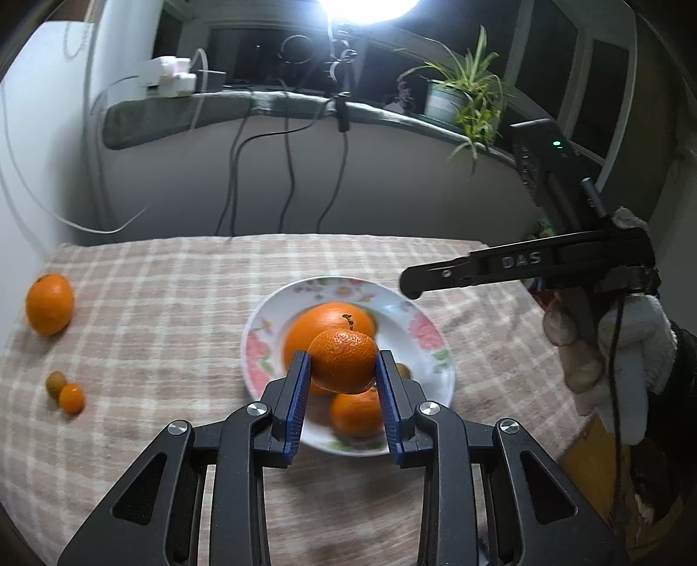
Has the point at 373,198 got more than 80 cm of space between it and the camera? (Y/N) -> N
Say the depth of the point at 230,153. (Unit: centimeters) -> Approximately 38.7 cm
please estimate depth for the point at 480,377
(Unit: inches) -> Approximately 9.8 in
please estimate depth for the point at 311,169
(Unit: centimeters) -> Approximately 45.5 cm
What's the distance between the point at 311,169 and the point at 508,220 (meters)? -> Approximately 0.589 m
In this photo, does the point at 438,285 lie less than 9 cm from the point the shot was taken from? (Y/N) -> N
